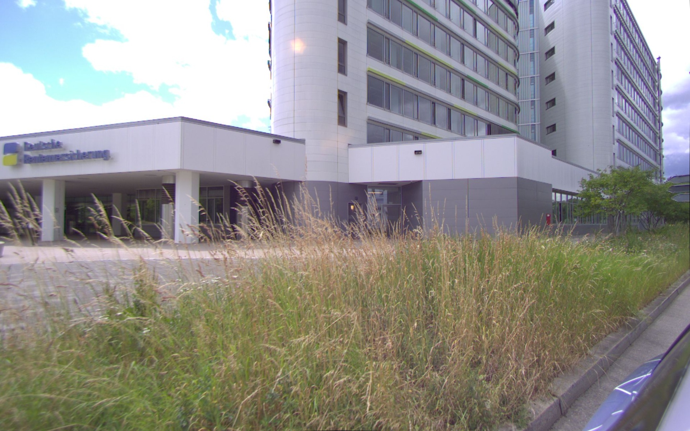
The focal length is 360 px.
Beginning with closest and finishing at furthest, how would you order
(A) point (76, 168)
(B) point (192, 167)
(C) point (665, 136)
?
(B) point (192, 167)
(A) point (76, 168)
(C) point (665, 136)

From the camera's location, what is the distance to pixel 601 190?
15.4 metres

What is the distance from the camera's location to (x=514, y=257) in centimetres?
420

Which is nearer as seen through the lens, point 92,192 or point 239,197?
point 239,197

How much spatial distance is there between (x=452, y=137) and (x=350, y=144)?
6294 millimetres

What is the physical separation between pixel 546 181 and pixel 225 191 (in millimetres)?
21232

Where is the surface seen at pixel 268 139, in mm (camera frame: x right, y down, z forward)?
(-4065, -3901, 20173)

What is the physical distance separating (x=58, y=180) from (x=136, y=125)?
789 centimetres

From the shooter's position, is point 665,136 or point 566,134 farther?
point 665,136

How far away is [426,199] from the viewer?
21597 mm

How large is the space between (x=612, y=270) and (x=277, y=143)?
17.8 m

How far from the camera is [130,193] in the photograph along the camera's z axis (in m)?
31.9

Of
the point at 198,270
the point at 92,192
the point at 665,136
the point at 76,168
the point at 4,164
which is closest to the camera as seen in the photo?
the point at 198,270

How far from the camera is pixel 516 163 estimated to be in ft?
66.0

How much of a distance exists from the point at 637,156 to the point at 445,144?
47015mm

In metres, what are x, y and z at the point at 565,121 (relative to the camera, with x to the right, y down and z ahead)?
(28.21, -10.84, 44.64)

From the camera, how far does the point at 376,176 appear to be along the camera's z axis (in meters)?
22.6

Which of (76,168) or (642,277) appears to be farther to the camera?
(76,168)

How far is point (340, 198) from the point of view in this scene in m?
22.6

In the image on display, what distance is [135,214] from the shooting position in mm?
27063

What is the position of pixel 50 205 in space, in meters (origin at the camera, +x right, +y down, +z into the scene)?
(-17.14, -0.31, 21.12)

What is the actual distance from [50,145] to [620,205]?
91.8 feet

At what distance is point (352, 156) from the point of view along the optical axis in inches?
910
